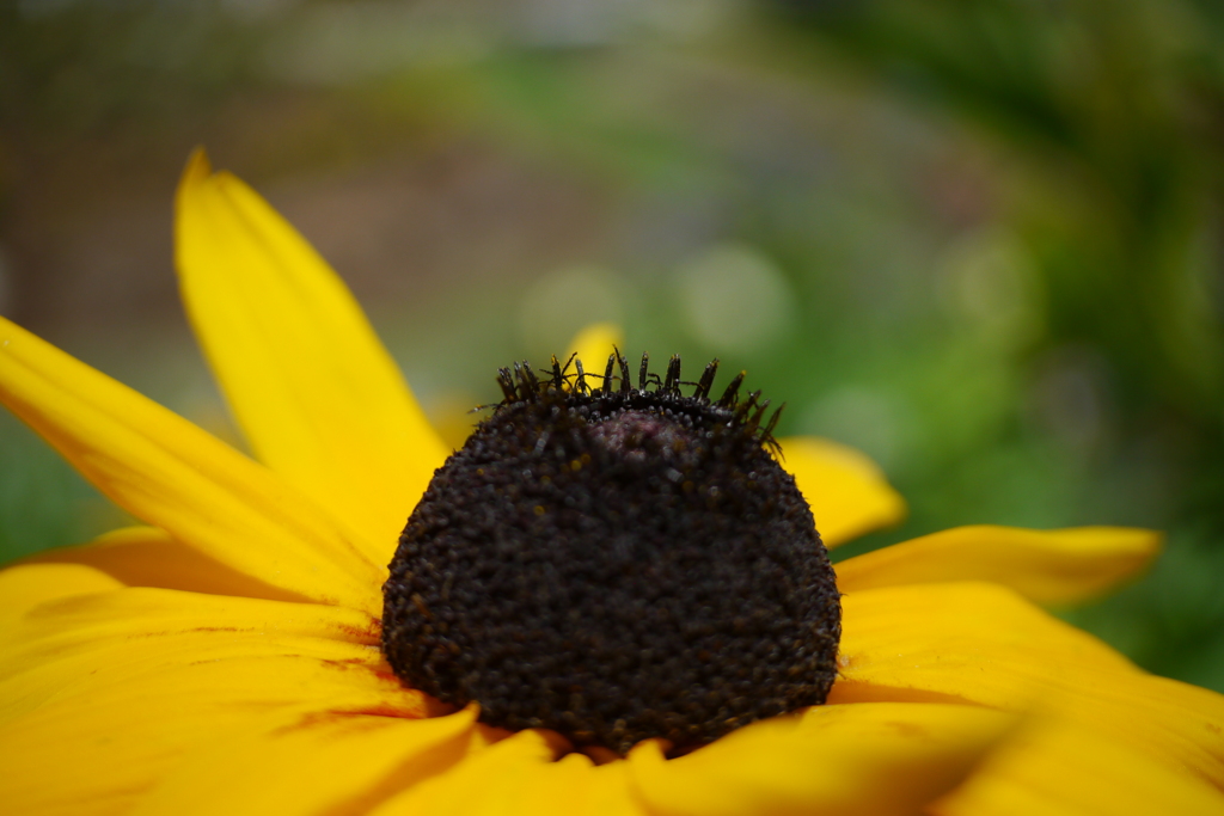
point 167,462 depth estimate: 0.06 m
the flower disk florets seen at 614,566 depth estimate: 0.06 m
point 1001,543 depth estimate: 0.07 m
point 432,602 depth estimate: 0.06 m
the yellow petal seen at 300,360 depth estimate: 0.07 m
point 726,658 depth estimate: 0.06 m
